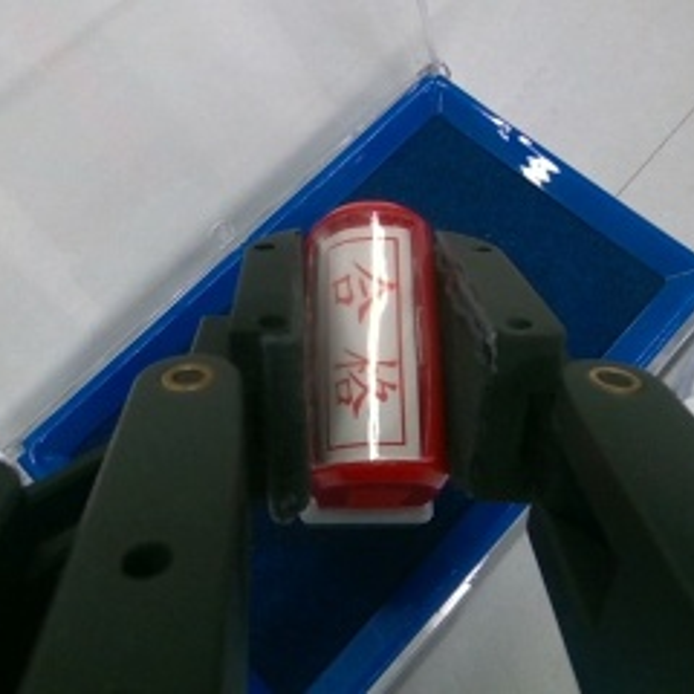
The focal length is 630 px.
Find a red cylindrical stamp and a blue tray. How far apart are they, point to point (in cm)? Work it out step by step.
Red cylindrical stamp: pixel (371, 342), depth ≈ 10.0 cm
Blue tray: pixel (351, 585), depth ≈ 11.9 cm
Offset in the image plane ≈ 4.6 cm
Depth offset = 11.9 - 10.0 = 1.9 cm
Total distance = sqrt(offset in the image plane^2 + depth offset^2) = sqrt(4.6^2 + 1.9^2) = 5.0 cm
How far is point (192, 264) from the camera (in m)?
0.16
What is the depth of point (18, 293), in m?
0.16
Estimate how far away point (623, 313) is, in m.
0.13
